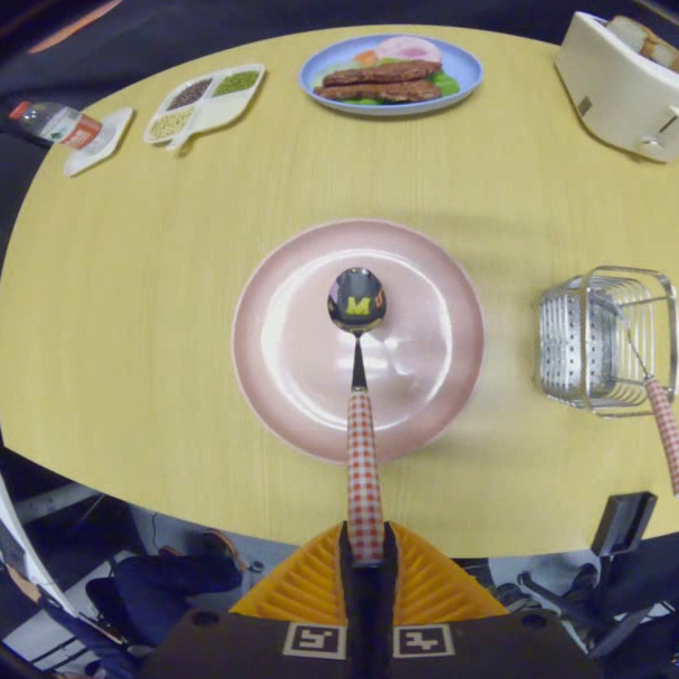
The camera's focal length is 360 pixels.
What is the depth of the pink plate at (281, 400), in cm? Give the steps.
Physical size ≈ 20.2 cm
Edge pixels: (231, 341), (484, 341)
Size in pixels = 484 - 231 = 253 px
Distance from the camera = focal length * physical size / size in pixels = 360 * 20.2 / 253 = 28.7 cm
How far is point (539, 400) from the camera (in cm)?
28.3
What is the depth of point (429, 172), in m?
0.276
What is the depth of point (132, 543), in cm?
126.6
